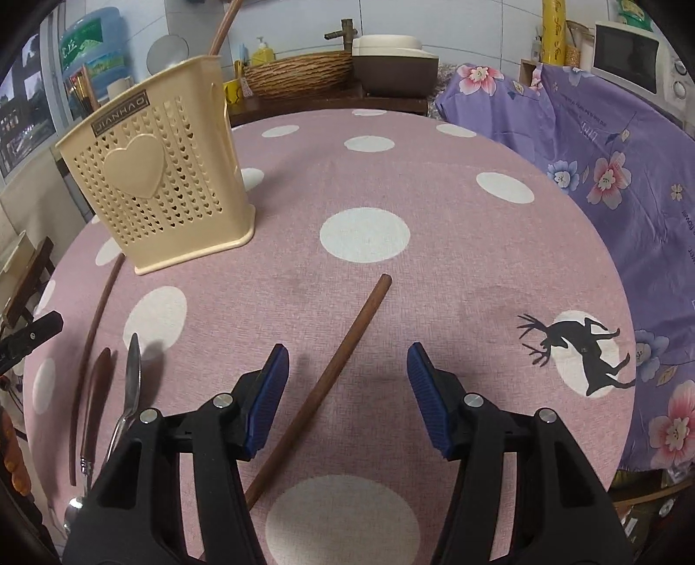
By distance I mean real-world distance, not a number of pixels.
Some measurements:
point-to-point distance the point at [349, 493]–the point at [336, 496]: 0.6 cm
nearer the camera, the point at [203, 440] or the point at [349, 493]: the point at [203, 440]
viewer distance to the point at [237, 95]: 83.7 cm
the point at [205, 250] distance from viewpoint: 20.7 cm
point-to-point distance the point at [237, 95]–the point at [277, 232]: 102.5 cm
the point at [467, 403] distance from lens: 7.5 cm
